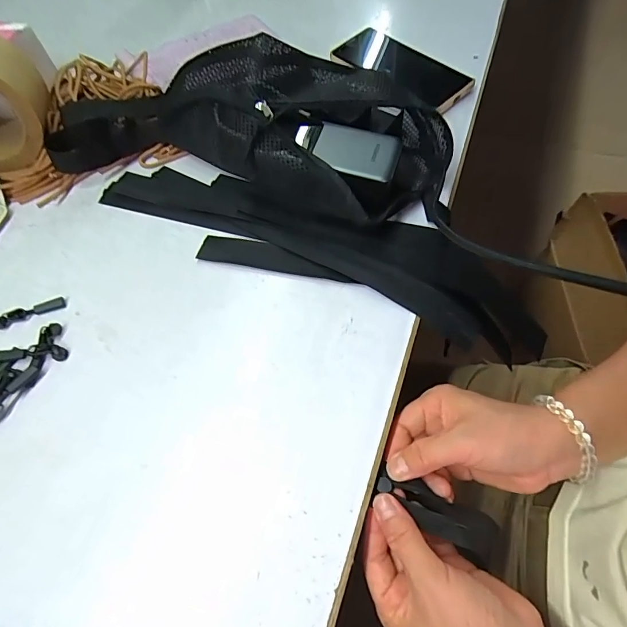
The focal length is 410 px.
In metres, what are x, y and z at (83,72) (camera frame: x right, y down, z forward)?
(-0.246, -0.259, 0.438)

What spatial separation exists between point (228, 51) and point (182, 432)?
36.9cm

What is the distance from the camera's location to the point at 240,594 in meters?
0.251

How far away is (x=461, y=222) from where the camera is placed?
2002 mm

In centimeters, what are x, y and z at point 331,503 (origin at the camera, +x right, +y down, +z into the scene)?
(1.2, 12.9, 27.8)

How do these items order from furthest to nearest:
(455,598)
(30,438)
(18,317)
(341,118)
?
(341,118) → (18,317) → (30,438) → (455,598)

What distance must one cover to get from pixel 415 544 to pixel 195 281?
0.864ft

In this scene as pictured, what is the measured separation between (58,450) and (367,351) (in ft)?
0.793

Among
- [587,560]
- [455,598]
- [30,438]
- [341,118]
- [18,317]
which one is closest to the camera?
[455,598]

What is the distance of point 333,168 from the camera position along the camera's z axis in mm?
349

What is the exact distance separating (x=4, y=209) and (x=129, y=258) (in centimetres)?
14.1

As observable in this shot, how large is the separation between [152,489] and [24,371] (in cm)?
13.9

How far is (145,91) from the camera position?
429 millimetres

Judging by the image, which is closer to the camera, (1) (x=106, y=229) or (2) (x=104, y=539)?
(2) (x=104, y=539)

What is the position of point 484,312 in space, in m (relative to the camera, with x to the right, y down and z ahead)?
(0.150, -0.001, 0.357)

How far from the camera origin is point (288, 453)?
295mm

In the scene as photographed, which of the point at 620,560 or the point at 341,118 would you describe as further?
the point at 341,118

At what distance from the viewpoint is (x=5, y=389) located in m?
0.309

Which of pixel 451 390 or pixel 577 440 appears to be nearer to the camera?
pixel 577 440

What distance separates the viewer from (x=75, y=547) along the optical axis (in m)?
0.268

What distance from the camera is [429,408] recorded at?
1.019 ft

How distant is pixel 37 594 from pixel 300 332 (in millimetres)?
241

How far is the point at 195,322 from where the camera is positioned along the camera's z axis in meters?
0.342
